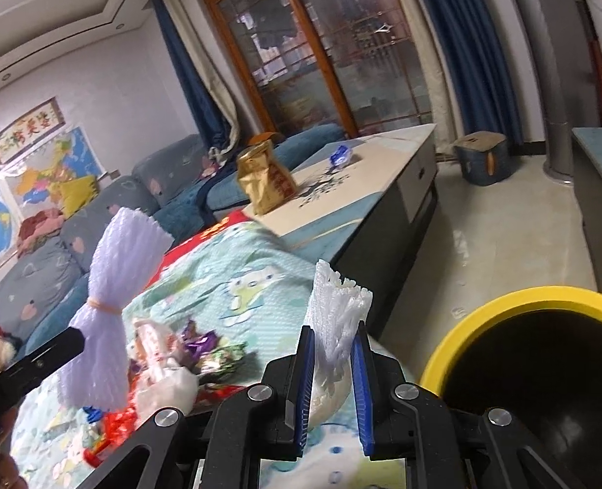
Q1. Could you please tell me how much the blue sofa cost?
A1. Can't tell from the photo

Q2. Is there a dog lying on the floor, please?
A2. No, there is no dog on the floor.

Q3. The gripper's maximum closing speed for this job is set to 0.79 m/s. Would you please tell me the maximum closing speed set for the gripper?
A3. The gripper's maximum closing speed is set to 0.79 m/s.

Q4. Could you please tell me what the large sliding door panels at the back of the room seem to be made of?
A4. Glass with wooden frames

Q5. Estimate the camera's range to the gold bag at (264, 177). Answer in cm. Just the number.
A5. 109.8

